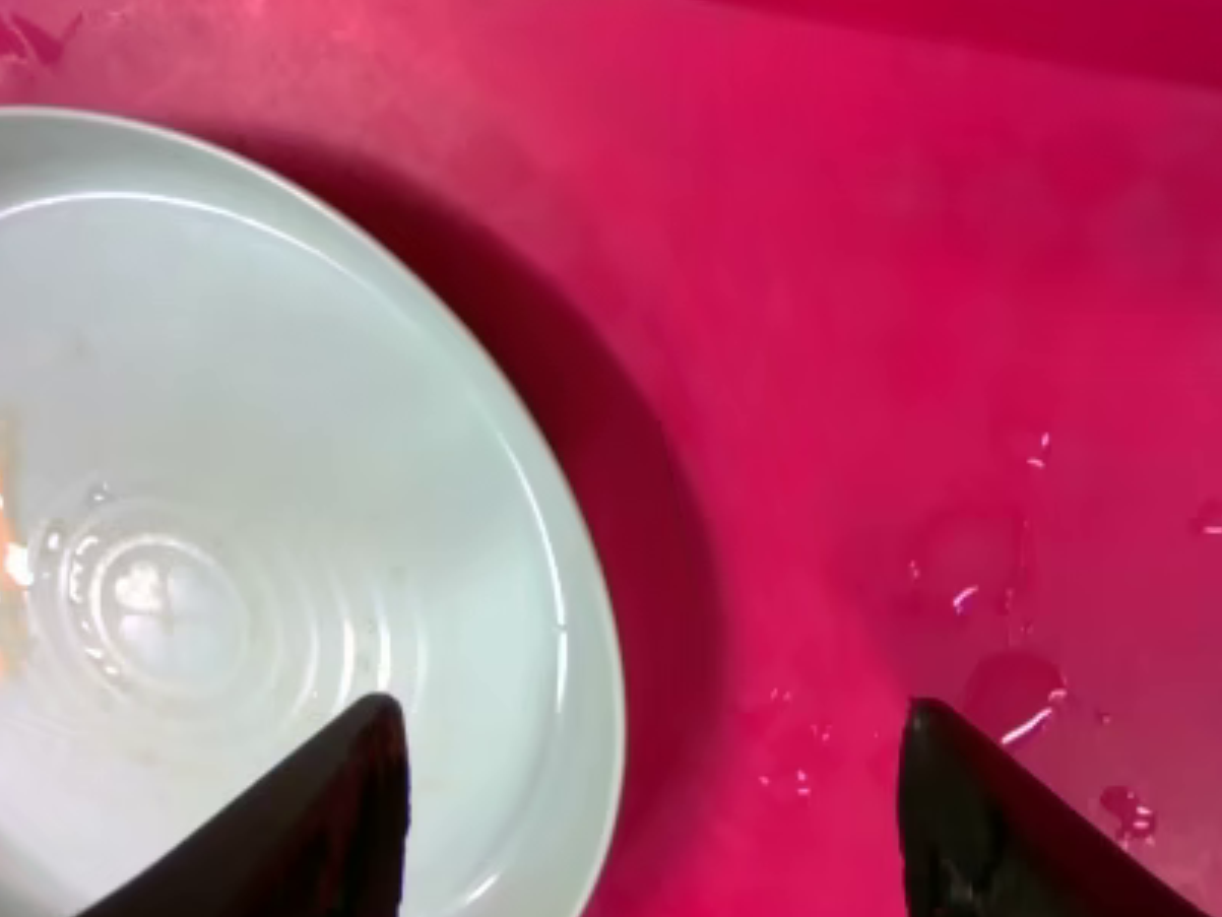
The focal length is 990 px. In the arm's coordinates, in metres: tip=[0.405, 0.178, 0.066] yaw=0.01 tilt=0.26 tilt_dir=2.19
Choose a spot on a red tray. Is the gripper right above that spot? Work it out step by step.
Red tray: pixel (1031, 260)
Going straight down, the gripper lands at: (718, 495)
Offset right in the picture ≈ 0.046 m
Offset up in the picture ≈ 0.041 m
Picture right, in the arm's axes = (cos(yaw), sin(yaw)) = (cos(0.01), sin(0.01)) = (1.000, 0.010)
Picture up, in the arm's axes = (-sin(yaw), cos(yaw)) = (-0.010, 1.000)
Move = offset right * picture right + offset up * picture up = 0.046 * (1.000, 0.010) + 0.041 * (-0.010, 1.000) = (0.046, 0.041) m
Goal = tip + move = (0.405, 0.178) + (0.046, 0.041) = (0.451, 0.219) m
Length of the move = sqrt(0.046^2 + 0.041^2) = 0.062 m
Lined up (within 0.02 m)? 0.062 >= 0.02, so no
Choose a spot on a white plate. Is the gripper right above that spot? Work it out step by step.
White plate: pixel (41, 306)
Going straight down, the gripper lands at: (718, 495)
Offset right in the picture ≈ -0.123 m
Offset up in the picture ≈ 0.028 m
Picture right, in the arm's axes = (cos(yaw), sin(yaw)) = (cos(0.01), sin(0.01)) = (1.000, 0.010)
Picture up, in the arm's axes = (-sin(yaw), cos(yaw)) = (-0.010, 1.000)
Move = offset right * picture right + offset up * picture up = -0.123 * (1.000, 0.010) + 0.028 * (-0.010, 1.000) = (-0.123, 0.027) m
Goal = tip + move = (0.405, 0.178) + (-0.123, 0.027) = (0.282, 0.205) m
Length of the move = sqrt((-0.123)^2 + 0.027^2) = 0.126 m
Lined up (within 0.02 m)? 0.126 >= 0.02, so no
